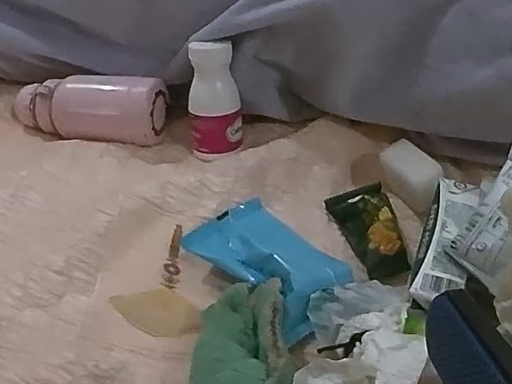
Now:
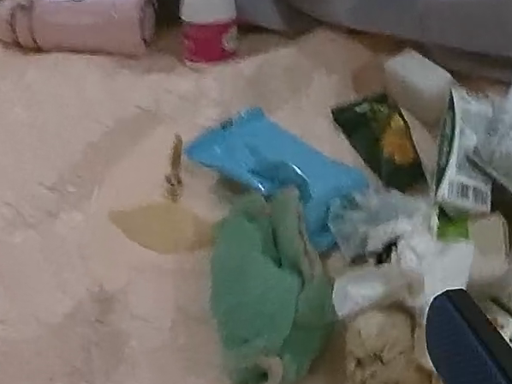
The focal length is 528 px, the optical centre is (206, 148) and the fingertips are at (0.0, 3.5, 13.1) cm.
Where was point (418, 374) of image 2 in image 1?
out of view
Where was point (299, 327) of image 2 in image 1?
out of view
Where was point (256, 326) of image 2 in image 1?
out of view
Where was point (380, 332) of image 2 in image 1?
out of view
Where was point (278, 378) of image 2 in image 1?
out of view
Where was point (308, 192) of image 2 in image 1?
[290, 284]
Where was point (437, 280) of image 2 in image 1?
[393, 373]
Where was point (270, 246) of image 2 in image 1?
[250, 334]
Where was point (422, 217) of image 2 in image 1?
[392, 310]
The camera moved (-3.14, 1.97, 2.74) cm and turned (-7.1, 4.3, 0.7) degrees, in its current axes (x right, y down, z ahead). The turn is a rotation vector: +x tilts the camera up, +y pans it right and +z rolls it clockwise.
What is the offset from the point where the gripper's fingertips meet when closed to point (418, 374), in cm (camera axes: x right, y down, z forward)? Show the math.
Same point in image 1: out of view, so can't triangulate
Estimated depth ≈ 20.6 cm
Right of the camera ≈ 9.5 cm
Down from the camera ≈ 10.0 cm
From the fingertips = (right, down, depth) - fingertips = (9.5, 10.0, 20.6) - (0.0, 3.5, 13.1) = (9.5, 6.5, 7.5) cm
Would closing now pinch that exact spot? no
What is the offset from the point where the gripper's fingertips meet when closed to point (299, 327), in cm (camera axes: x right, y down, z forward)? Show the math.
Same point in image 1: out of view, so can't triangulate
Estimated depth ≈ 23.1 cm
Right of the camera ≈ 4.3 cm
Down from the camera ≈ 8.3 cm
From the fingertips = (right, down, depth) - fingertips = (4.3, 8.3, 23.1) - (0.0, 3.5, 13.1) = (4.3, 4.8, 10.0) cm
Would closing now pinch that exact spot? no
